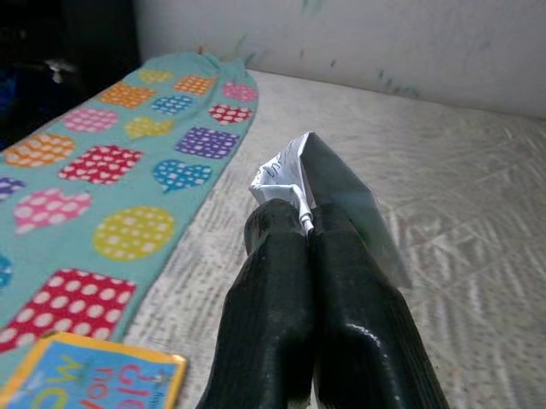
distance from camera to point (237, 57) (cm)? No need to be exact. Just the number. 135
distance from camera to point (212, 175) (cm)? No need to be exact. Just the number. 75
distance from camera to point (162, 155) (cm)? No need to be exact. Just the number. 79
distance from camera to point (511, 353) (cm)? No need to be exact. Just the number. 49
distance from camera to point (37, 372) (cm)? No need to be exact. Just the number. 40
